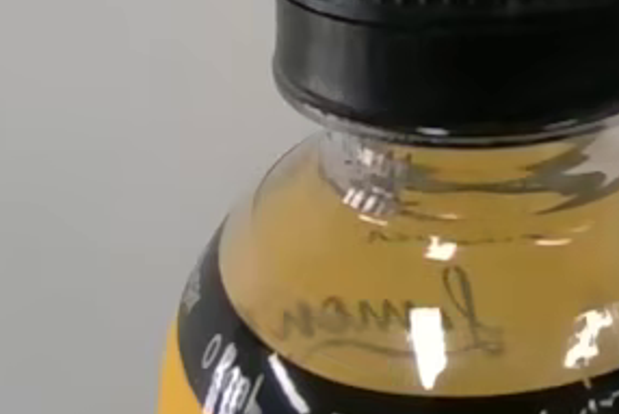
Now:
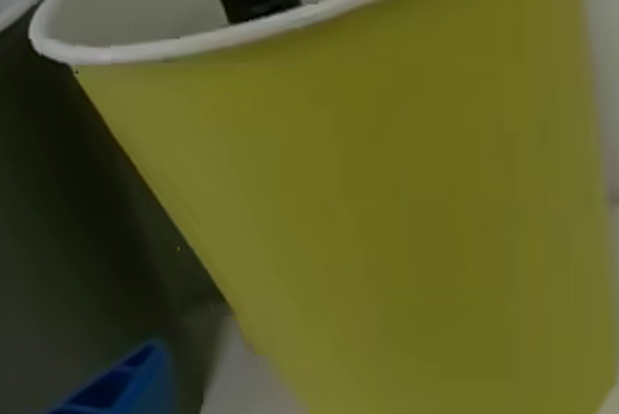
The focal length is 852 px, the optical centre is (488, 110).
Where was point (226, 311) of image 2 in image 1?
out of view
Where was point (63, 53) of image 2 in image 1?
out of view
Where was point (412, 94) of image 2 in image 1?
out of view
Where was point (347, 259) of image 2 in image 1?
out of view
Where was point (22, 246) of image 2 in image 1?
out of view
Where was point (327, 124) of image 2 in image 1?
out of view
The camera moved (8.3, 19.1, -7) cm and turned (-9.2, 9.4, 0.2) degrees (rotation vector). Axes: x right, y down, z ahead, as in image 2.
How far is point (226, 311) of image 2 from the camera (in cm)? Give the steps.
In image 1: out of view, so can't triangulate
Depth by eye ≈ 50.3 cm
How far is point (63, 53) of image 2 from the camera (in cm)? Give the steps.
In image 1: out of view, so can't triangulate
Depth by eye ≈ 25.2 cm
